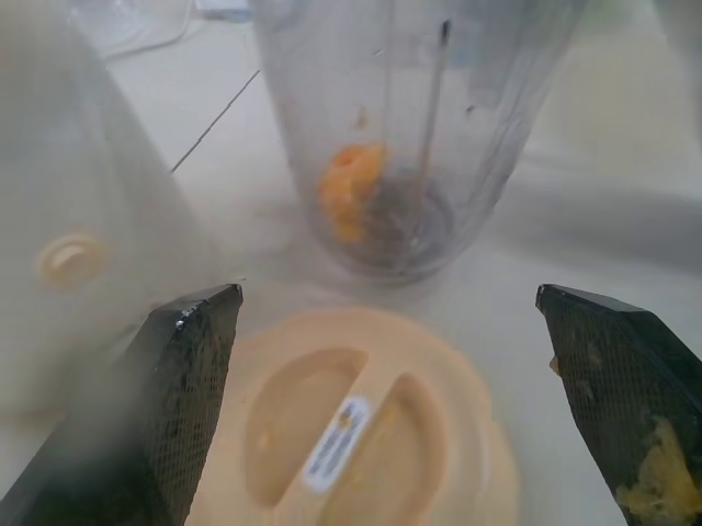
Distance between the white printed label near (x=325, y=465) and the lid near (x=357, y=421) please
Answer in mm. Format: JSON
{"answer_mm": 19}
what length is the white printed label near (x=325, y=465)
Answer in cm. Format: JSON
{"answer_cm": 4}
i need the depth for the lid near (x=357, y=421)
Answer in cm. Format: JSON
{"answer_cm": 17}
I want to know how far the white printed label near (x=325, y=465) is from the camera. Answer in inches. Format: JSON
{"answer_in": 6}
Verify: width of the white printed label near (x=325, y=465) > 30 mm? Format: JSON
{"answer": false}
